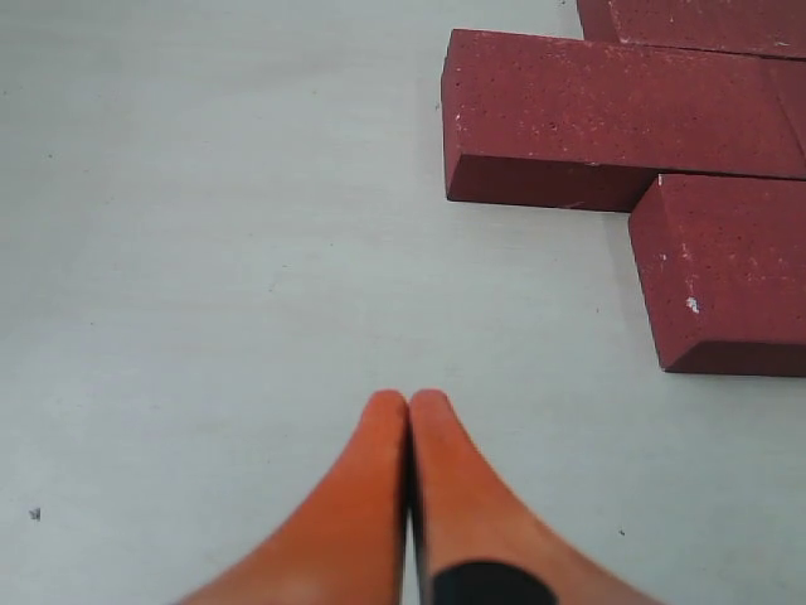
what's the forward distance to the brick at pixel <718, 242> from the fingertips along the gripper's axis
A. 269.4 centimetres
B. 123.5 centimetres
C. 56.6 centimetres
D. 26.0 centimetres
D. 26.0 centimetres
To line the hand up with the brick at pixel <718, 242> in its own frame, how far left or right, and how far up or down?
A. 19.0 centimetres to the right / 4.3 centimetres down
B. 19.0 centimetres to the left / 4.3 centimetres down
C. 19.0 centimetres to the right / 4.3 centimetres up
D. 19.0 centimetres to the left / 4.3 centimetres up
A. 19.0 centimetres to the right / 4.3 centimetres down
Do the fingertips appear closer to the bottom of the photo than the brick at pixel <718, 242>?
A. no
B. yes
B. yes
